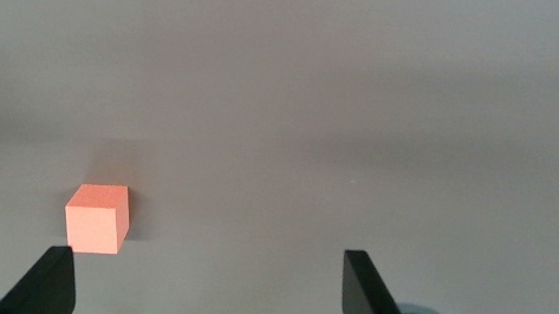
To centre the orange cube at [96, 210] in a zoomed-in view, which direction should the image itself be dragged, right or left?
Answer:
Right
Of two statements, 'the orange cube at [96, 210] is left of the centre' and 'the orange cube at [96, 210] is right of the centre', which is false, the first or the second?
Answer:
The second
